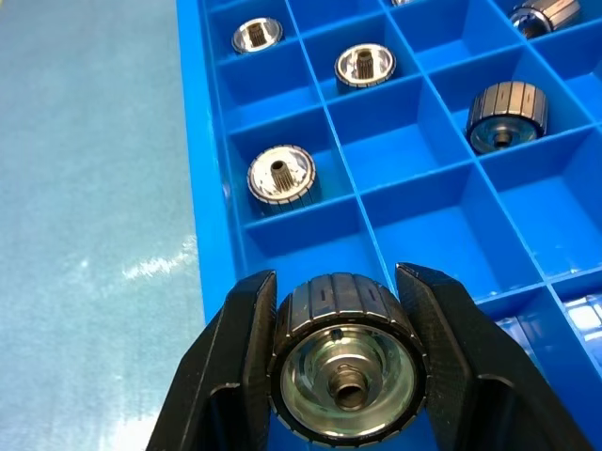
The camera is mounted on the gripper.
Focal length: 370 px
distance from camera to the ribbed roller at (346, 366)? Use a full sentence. Seen from the camera, the ribbed roller at (346, 366) lies at a depth of 7.9 cm.
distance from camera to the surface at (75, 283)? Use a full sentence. Seen from the camera, the surface at (75, 283) lies at a depth of 19.9 cm.
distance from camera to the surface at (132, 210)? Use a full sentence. Seen from the camera, the surface at (132, 210) lies at a depth of 21.5 cm.
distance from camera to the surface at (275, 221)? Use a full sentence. Seen from the camera, the surface at (275, 221) lies at a depth of 15.7 cm.
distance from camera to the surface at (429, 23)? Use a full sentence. Seen from the camera, the surface at (429, 23) lies at a depth of 21.4 cm.
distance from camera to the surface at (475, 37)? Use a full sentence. Seen from the camera, the surface at (475, 37) lies at a depth of 21.5 cm.
